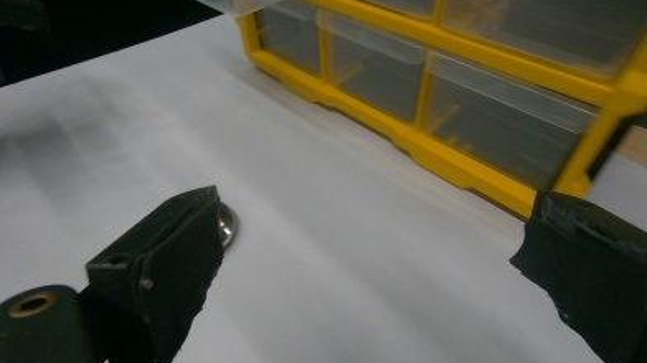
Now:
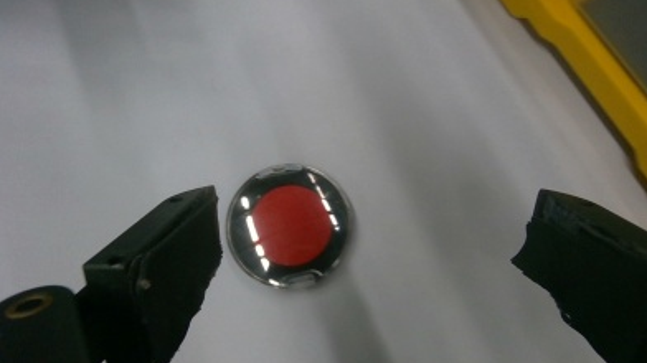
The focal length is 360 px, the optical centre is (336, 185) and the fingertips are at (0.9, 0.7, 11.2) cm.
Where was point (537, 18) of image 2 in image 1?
[321, 98]
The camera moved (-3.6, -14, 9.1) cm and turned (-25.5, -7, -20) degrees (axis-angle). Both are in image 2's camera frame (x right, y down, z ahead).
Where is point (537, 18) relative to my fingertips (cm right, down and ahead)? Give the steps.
Match in image 1: (321, 98)
Lens distortion: small
Without the rotation = (321, 98) rotated by (25.5, 7, 20) degrees = (439, -96)
Shift in y = -96 − 18 = -114 px
Pixels from centre = -96 − 185 = -281 px
Depth = (focal length × move down − pixels from centre × move ahead) / shift = (360 × (-14) − (-281) × 9.1) / (-114) = (-5040 − (-2557.1)) / (-114) = -2482.9 / (-114) = 21.8 cm
Right of the camera ≈ 12.3 cm
Down from the camera ≈ -10.2 cm
From the fingertips = (right, down, depth) − fingertips = (12.3, -10.2, 21.8) − (0.9, 0.7, 11.2) = (11.4, -10.9, 10.6) cm
Would closing now pinch that exact spot? no
